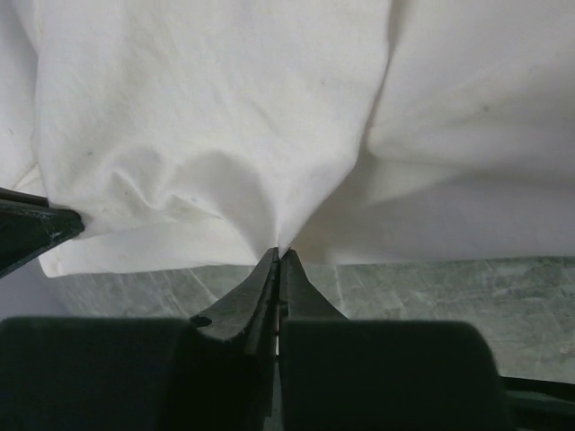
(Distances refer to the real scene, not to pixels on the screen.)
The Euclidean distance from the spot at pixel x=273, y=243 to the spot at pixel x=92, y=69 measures 109 mm.
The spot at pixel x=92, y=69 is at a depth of 151 mm.
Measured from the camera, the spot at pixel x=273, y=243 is 163 mm away.
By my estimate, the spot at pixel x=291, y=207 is 149 mm from the camera.
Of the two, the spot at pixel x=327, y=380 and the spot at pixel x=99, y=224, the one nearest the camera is the spot at pixel x=327, y=380.
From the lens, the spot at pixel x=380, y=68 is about 104 mm away.
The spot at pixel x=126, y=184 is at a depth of 181 mm.
